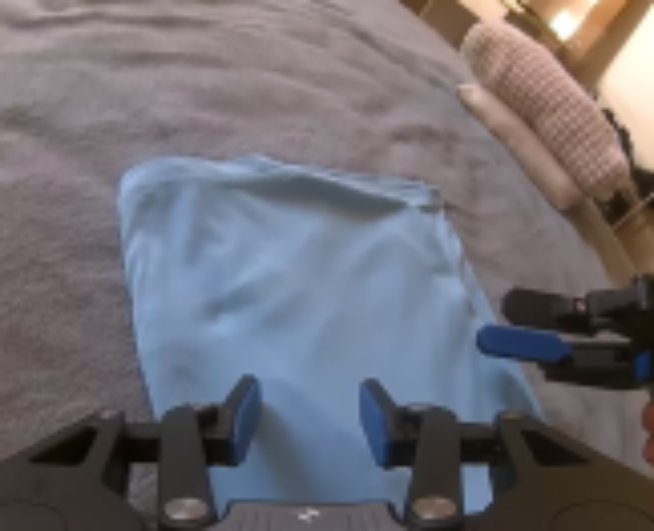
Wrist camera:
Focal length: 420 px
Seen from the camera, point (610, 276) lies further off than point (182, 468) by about 0.422 m.
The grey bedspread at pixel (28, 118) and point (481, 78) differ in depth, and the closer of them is the grey bedspread at pixel (28, 118).
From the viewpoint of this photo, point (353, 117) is 0.357 m away.
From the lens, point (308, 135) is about 0.310 m away.
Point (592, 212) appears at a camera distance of 0.611 m.
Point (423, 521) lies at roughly 0.059 m from the camera.
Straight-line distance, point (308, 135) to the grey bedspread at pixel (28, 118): 0.204 m.
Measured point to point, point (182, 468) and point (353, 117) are 0.338 m apart.
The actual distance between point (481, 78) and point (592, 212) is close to 0.305 m.
